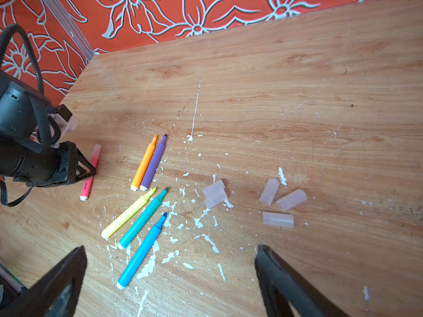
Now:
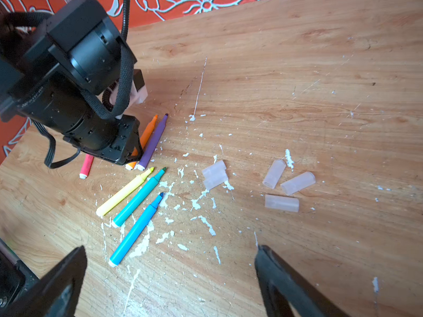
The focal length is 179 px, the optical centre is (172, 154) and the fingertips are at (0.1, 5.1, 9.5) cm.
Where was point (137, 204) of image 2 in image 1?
[142, 224]
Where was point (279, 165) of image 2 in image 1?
[273, 183]
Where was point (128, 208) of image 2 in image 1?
[133, 229]
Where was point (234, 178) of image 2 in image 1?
[233, 197]
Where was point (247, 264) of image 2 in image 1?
[250, 280]
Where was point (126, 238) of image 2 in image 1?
[133, 260]
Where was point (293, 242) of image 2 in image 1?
[290, 256]
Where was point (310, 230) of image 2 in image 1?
[305, 244]
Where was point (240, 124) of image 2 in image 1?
[235, 143]
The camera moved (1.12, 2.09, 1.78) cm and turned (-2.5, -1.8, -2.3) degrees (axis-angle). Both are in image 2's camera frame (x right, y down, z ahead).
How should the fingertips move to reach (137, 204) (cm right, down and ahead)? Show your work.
Match in image 1: (142, 224)
Lens distortion: small, but non-square pixels can throw off triangulation
Depth by eye ≈ 29.9 cm
Right of the camera ≈ -5.8 cm
Down from the camera ≈ 7.8 cm
Offset = (right, down, depth) − fingertips = (-5.8, 7.8, 29.9) − (0.1, 5.1, 9.5) = (-5.9, 2.7, 20.4) cm
Between the fingers? no
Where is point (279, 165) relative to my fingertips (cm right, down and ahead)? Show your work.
Match in image 1: (273, 183)
Lens distortion: small, but non-square pixels can throw off triangulation
Depth by eye ≈ 24.3 cm
Right of the camera = (x − centre x) × depth ÷ focal length = (279 − 172) × 24.3 ÷ 179 = 14.5 cm
Down from the camera = (y − centre y) × depth ÷ focal length = (165 − 154) × 24.3 ÷ 179 = 1.5 cm
Offset = (right, down, depth) − fingertips = (14.5, 1.5, 24.3) − (0.1, 5.1, 9.5) = (14.4, -3.6, 14.8) cm
Between the fingers? no
